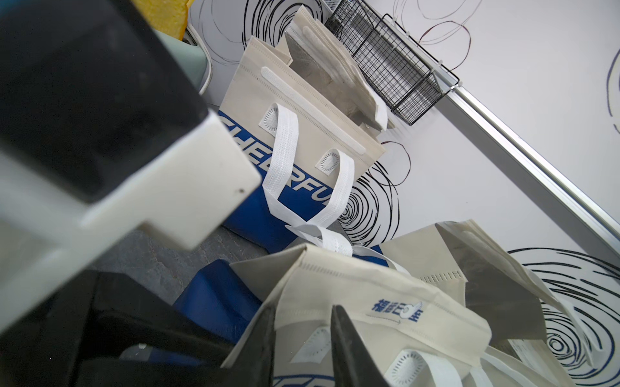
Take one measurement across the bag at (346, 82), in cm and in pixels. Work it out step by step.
Actual size: about 16.9 cm
Edge pixels: (287, 27), (387, 120)
Apparent size = sqrt((387 - 287)^2 + (120 - 27)^2) = 137 px
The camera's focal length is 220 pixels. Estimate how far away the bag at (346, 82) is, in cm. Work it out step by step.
Distance from the camera = focal length * actual size / apparent size = 220 * 16.9 / 137 = 27.1 cm
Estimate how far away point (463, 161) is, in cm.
51.3
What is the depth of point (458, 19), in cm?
50.9
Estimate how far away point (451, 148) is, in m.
0.53
